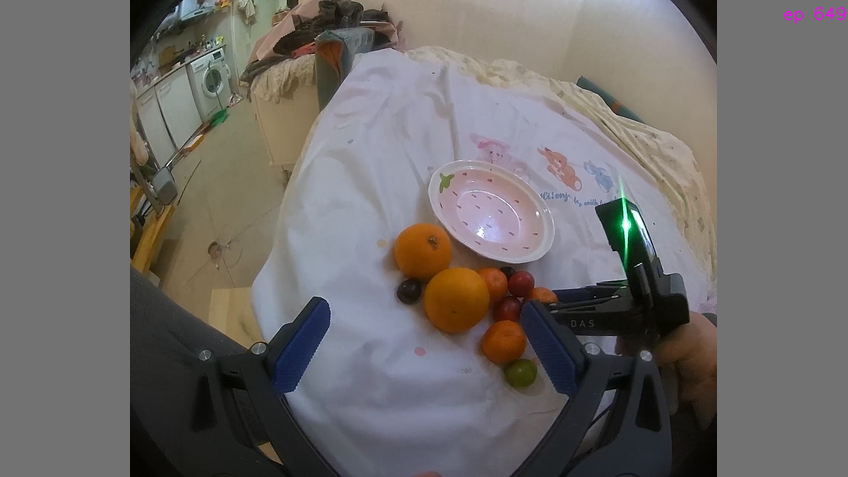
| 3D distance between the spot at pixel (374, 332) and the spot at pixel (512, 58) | 1.871 m |
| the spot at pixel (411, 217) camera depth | 0.285 m |
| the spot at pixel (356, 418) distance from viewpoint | 0.136 m |
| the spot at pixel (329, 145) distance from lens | 0.327 m |
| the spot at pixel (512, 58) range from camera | 1.206 m |
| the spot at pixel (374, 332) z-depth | 0.186 m |
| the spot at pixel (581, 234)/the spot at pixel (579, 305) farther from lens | the spot at pixel (581, 234) |
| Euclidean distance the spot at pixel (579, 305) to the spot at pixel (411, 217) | 0.215 m |
